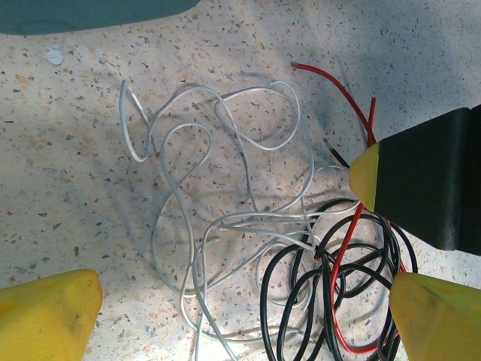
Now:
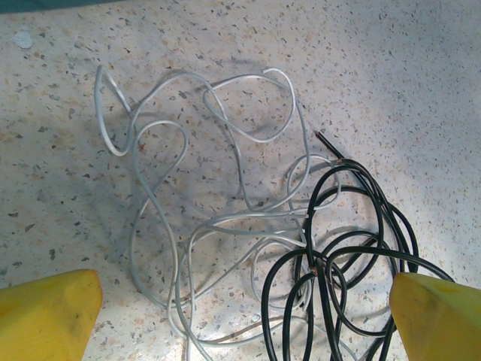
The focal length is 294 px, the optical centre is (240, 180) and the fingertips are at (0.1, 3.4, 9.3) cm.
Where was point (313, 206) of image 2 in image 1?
[317, 211]
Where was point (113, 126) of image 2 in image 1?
[132, 135]
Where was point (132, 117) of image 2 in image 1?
[150, 127]
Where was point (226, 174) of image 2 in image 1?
[235, 179]
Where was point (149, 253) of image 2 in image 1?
[163, 252]
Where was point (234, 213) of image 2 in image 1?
[244, 213]
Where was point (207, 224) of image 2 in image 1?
[218, 223]
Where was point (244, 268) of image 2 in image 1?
[251, 268]
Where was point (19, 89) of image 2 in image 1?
[50, 101]
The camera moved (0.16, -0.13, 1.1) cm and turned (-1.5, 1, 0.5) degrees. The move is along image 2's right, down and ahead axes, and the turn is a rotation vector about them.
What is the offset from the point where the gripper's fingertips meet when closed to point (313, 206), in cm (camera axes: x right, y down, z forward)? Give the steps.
Same point in image 1: (317, 211)
Lens distortion: small
Corrected for the turn = (317, 211) rotated by (1.5, -1, -0.5) degrees = (312, 202)
Parallax in y = 202 − 206 = -4 px, too small to triangulate
Depth ≈ 16.2 cm
Right of the camera = (x − centre x) × depth / focal length = (313 − 240) × 16.2 / 294 = 4.0 cm
Down from the camera = (y − centre y) × depth / focal length = (206 − 180) × 16.2 / 294 = 1.4 cm
Offset = (right, down, depth) − fingertips = (4.0, 1.4, 16.2) − (0.1, 3.4, 9.3) = (3.9, -2.0, 6.9) cm
Would the fingertips close on that exact spot? no
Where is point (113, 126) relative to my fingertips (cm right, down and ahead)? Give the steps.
Same point in image 1: (132, 135)
Lens distortion: small
Corrected for the turn = (132, 135) rotated by (1.5, -1, -0.5) degrees = (125, 128)
Parallax in x = 125 − 113 = 12 px
Pixels from centre = 125 − 240 = -115 px
Depth = (focal length × move right − pixels from centre × move ahead) / parallax = (294 × 0.16 − (-115) × 1.1) / 12 = (47.04 − (-126.5)) / 12 = 173.54 / 12 = 14.5 cm
Right of the camera = (x − centre x) × depth / focal length = (113 − 240) × 14.5 / 294 = -6.3 cm
Down from the camera = (y − centre y) × depth / focal length = (126 − 180) × 14.5 / 294 = -2.7 cm
Offset = (right, down, depth) − fingertips = (-6.3, -2.7, 14.5) − (0.1, 3.4, 9.3) = (-6.4, -6.1, 5.2) cm
Would the fingertips close on that exact spot? no
